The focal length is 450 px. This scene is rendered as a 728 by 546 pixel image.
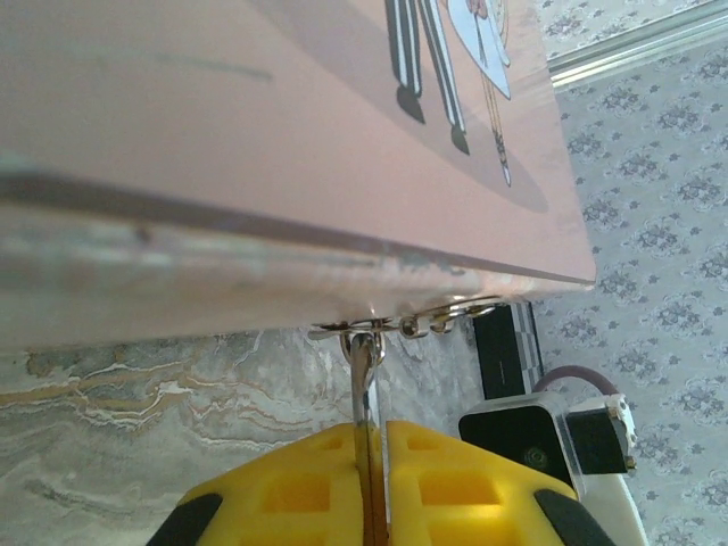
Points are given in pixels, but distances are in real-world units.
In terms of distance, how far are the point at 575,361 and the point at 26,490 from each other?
0.656 meters

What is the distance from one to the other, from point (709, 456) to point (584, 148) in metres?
0.450

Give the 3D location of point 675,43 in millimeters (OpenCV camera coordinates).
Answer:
(462, -338, 651)

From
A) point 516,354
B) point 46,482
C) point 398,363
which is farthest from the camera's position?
point 516,354

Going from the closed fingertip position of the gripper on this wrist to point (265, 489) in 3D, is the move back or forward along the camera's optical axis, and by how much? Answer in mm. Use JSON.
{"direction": "back", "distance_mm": 29}

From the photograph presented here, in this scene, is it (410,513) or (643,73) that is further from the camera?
(643,73)

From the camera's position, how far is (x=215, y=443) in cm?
14.1

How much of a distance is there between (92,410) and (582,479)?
16.3 centimetres

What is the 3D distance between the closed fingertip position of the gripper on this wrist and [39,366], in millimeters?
75

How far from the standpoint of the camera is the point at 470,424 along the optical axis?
169 mm

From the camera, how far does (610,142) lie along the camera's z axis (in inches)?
26.47

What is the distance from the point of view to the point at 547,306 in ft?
2.165

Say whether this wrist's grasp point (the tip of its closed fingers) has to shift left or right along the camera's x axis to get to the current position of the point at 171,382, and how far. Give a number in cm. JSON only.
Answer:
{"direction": "left", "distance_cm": 5.8}

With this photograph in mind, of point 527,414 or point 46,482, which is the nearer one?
point 46,482

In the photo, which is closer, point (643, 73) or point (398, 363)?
point (398, 363)

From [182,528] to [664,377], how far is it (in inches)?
26.58

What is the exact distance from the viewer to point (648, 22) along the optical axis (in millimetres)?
656

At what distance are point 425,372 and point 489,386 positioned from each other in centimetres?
13.4

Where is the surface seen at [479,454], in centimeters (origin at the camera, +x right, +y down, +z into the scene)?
(1.9, 2.9, 7.2)

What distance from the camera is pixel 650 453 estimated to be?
0.566 meters

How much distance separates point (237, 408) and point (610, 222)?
2.133ft

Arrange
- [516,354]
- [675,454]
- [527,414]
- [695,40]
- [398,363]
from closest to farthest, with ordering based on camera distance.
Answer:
[527,414], [398,363], [516,354], [675,454], [695,40]

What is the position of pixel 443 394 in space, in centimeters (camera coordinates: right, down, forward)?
(6.5, 9.7, 35.8)

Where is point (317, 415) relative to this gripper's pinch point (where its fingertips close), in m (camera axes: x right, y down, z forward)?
(-0.021, 0.029, 0.104)

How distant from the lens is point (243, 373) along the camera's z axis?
0.521ft

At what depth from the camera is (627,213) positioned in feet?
2.095

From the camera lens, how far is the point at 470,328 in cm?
44.2
